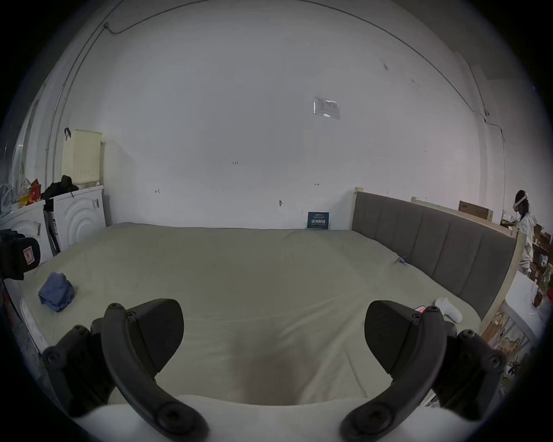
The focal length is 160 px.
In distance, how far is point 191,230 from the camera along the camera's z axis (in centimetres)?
103.1

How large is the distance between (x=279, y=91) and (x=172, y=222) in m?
1.31

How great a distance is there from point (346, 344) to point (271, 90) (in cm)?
145.8

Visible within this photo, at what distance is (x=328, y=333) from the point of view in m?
0.34

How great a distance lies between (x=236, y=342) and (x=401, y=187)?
180.5 centimetres

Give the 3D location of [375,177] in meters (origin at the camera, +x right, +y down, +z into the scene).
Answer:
(0.876, -0.388, 1.251)

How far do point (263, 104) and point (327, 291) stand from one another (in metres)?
1.23

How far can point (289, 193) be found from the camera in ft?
3.93

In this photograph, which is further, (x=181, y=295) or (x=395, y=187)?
(x=395, y=187)

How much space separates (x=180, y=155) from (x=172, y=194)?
297mm

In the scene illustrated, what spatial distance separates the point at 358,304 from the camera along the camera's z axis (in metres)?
0.43

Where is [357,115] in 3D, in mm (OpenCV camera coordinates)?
(689, -902, 1089)

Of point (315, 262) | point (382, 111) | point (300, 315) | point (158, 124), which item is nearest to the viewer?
point (300, 315)

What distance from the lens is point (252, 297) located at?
0.46m

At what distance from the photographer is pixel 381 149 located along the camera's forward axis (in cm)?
119.1

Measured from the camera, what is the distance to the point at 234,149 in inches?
41.87

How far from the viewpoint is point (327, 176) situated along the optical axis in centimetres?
119.8

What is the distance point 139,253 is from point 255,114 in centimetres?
114.0

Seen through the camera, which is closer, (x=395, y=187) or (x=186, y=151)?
(x=186, y=151)

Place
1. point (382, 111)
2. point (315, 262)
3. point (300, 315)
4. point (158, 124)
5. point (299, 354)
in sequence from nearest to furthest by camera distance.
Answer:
point (299, 354)
point (300, 315)
point (315, 262)
point (158, 124)
point (382, 111)

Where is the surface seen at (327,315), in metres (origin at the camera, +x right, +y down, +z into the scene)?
(0.144, 0.265, 0.397)

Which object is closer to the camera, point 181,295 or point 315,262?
point 181,295

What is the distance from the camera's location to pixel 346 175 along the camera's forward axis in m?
1.21
